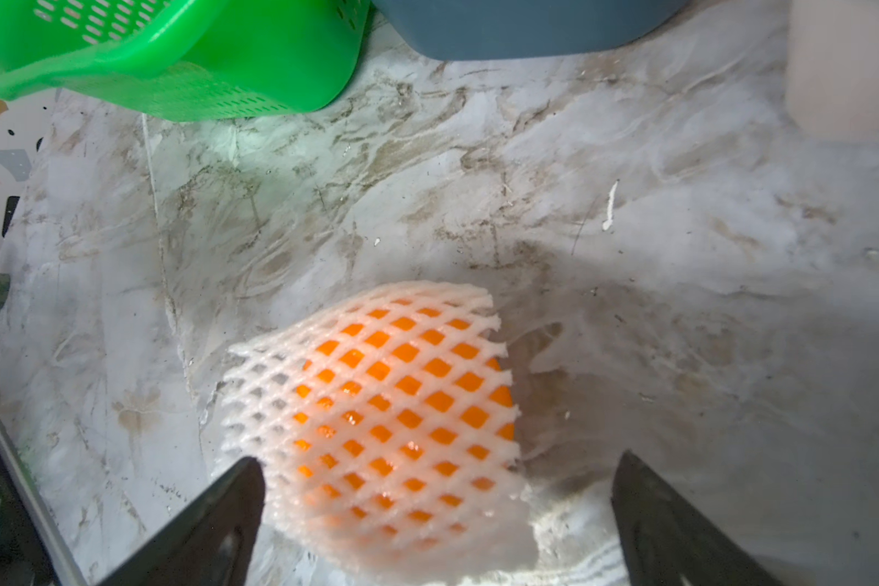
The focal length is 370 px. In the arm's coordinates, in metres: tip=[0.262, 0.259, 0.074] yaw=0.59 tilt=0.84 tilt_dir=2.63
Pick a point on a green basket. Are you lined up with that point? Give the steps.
Green basket: pixel (235, 43)
Spot straight below the gripper: (440, 476)
Error right in the image: about -0.093 m
Error up in the image: about 0.151 m
Image right, in the arm's axes = (cos(yaw), sin(yaw)) = (cos(0.59), sin(0.59)) = (0.831, 0.556)
Image up, in the arm's axes = (-sin(yaw), cos(yaw)) = (-0.556, 0.831)
Move = error right * image right + error up * image up = -0.093 * (0.831, 0.556) + 0.151 * (-0.556, 0.831) = (-0.161, 0.074) m
Target = tip + move = (0.262, 0.259) + (-0.161, 0.074) = (0.101, 0.333) m
Length of the move = sqrt((-0.161)^2 + 0.074^2) = 0.177 m
Lined up (within 0.02 m)? 0.177 >= 0.02, so no
